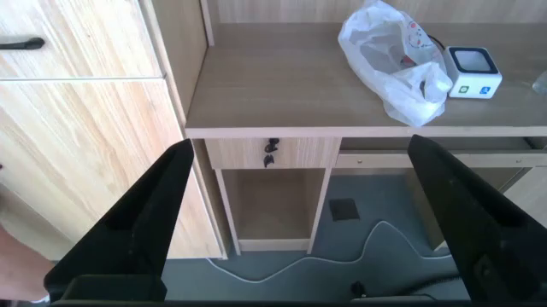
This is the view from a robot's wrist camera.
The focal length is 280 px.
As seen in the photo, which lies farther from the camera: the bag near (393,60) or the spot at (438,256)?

the spot at (438,256)

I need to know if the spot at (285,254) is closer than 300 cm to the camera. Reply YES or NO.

YES

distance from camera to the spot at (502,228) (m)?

about 0.077 m

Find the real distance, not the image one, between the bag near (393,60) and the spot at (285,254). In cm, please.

about 75.9 cm

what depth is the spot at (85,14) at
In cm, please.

about 38.6 cm

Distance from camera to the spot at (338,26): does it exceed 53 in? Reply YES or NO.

NO

